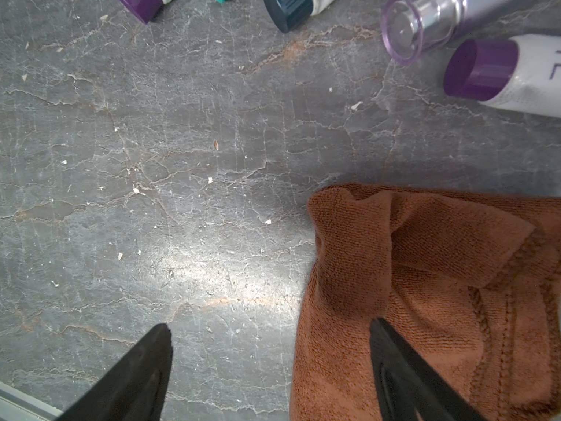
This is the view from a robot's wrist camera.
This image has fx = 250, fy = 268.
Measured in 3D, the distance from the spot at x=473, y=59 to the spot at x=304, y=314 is 0.160 metres.
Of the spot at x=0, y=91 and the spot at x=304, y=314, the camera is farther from the spot at x=0, y=91.
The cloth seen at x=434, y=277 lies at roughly 0.143 metres from the camera.
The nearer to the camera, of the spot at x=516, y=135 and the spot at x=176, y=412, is the spot at x=516, y=135.
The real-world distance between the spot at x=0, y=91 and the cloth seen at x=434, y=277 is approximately 0.365 metres.
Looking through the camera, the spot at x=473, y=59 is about 0.128 metres away.
